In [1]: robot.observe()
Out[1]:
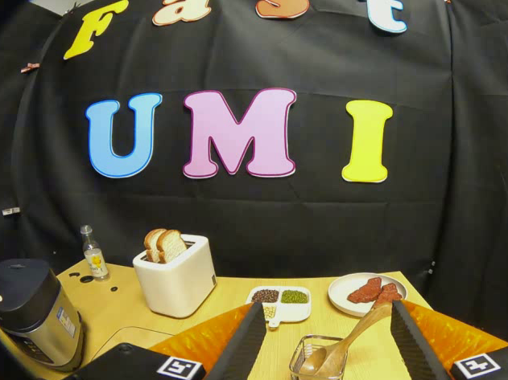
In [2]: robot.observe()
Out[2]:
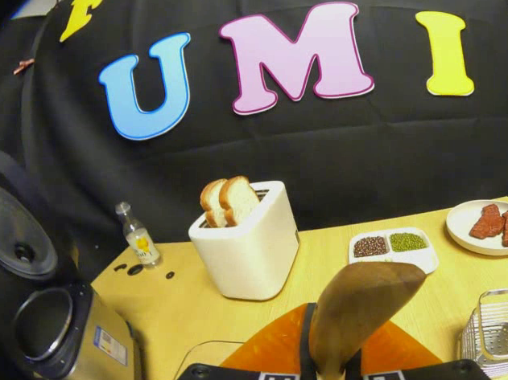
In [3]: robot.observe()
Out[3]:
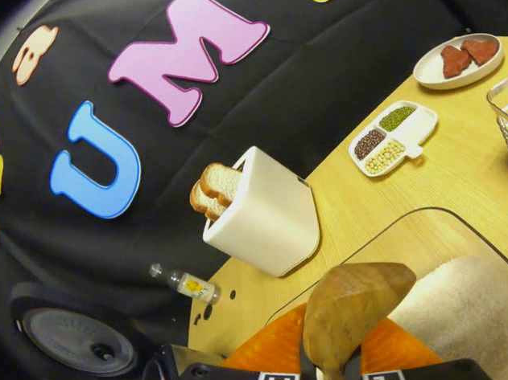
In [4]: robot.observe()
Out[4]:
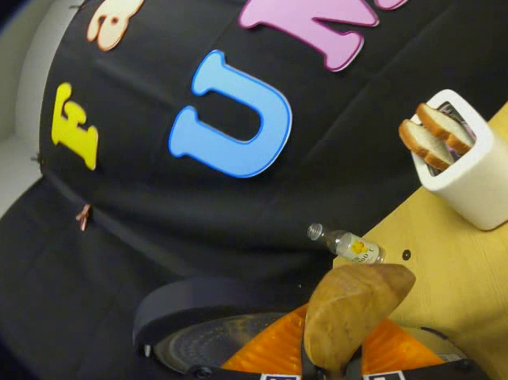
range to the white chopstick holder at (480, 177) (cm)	22.2
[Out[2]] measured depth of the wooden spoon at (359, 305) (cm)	6.3
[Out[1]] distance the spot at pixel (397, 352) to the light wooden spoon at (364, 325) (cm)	17.6
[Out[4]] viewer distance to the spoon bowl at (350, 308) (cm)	7.7
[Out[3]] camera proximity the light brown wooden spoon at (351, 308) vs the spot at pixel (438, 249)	light brown wooden spoon at (351, 308)
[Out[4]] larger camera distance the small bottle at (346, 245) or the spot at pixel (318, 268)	spot at pixel (318, 268)
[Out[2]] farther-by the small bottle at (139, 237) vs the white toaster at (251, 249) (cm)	20.8
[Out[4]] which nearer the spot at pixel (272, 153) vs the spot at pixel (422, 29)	spot at pixel (422, 29)
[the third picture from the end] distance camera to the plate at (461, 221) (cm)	40.9
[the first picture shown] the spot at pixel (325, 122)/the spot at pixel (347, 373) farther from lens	spot at pixel (325, 122)
